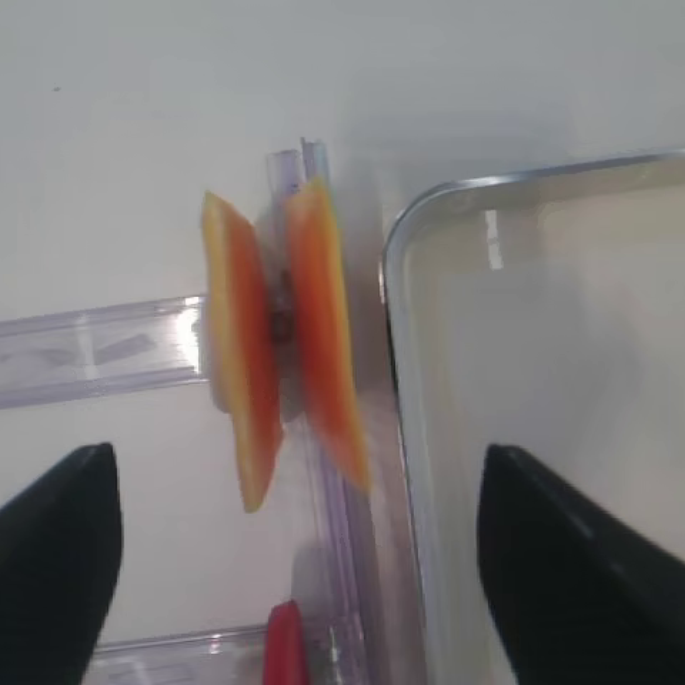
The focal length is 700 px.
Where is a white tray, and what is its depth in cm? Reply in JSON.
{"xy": [568, 310], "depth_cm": 26.4}
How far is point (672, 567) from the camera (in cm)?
8.0
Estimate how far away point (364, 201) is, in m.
0.263
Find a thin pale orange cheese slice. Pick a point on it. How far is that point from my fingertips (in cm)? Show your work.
Where the fingertips would meet: at (298, 472), depth ≈ 12.1 cm
Thin pale orange cheese slice: at (239, 296), depth ≈ 18.8 cm
Forward = object depth - fingertip depth = 18.8 - 12.1 = 6.7 cm
Right of the fingertips ≈ -1.5 cm
Down from the fingertips ≈ -3.2 cm
Straight-line distance = sqrt(forward^2 + right^2 + down^2) = sqrt(6.7^2 + (-1.5)^2 + (-3.2)^2) = 7.6 cm
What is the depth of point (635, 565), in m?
0.080
